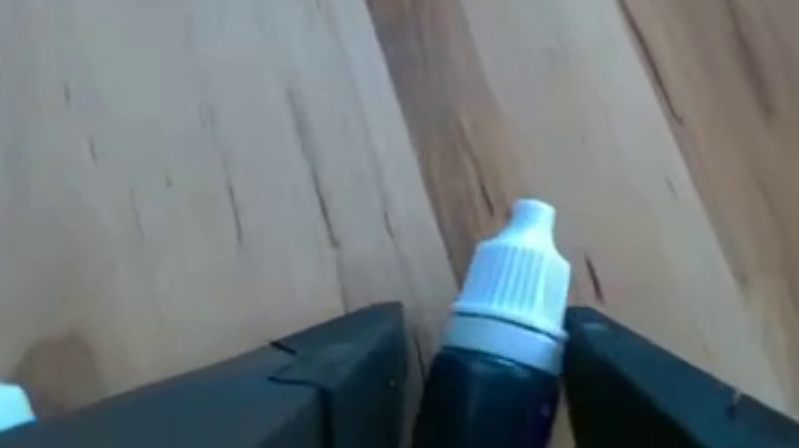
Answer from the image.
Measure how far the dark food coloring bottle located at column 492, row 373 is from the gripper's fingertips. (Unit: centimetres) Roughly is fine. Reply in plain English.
It measures 3 cm.
